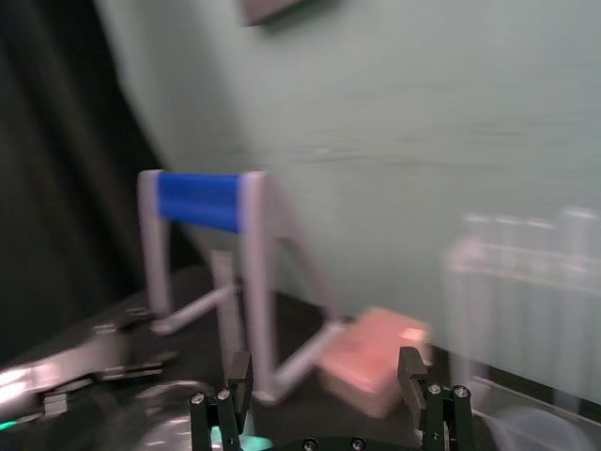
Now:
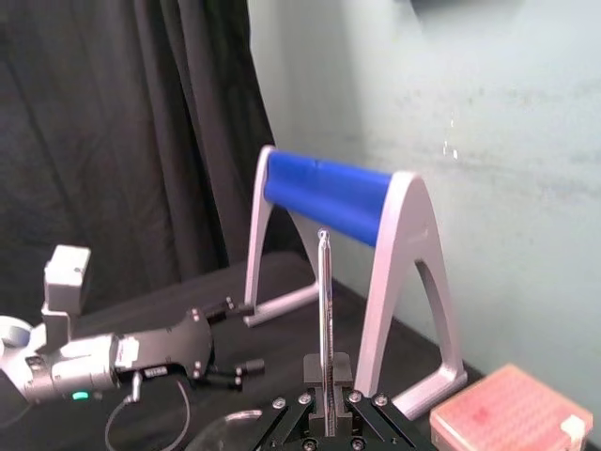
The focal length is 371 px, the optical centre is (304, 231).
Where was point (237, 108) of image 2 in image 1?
[118, 138]
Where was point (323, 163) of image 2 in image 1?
[196, 175]
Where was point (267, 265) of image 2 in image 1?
[178, 279]
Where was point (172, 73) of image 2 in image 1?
[41, 112]
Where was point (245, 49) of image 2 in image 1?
[116, 80]
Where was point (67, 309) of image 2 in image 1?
out of view
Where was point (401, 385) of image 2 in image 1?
[302, 348]
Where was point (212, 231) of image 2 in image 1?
[118, 262]
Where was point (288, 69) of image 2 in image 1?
[165, 93]
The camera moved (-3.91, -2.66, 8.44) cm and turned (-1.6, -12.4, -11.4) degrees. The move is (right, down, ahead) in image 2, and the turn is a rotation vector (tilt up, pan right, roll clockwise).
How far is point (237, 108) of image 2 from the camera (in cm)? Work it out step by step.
In image 1: (118, 138)
Lens distortion: small
Corrected for the turn = (118, 138) rotated by (1.6, 12.4, 11.4) degrees = (229, 109)
Shift in x = 229 - 237 = -8 px, too small to triangulate
Estimated depth ≈ 96.6 cm
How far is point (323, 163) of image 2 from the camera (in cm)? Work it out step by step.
In image 1: (196, 175)
Lens distortion: small
Corrected for the turn = (196, 175) rotated by (1.6, 12.4, 11.4) degrees = (292, 155)
Shift in x = 292 - 323 = -31 px
Pixels from centre = 292 - 304 = -12 px
Depth = (focal length · move right - pixels from centre · move ahead) / shift = (371 · (-3.91) - (-12) · 8.44) / (-31) = (-1450.61 - (-101.28)) / (-31) = -1349.33 / (-31) = 43.5 cm
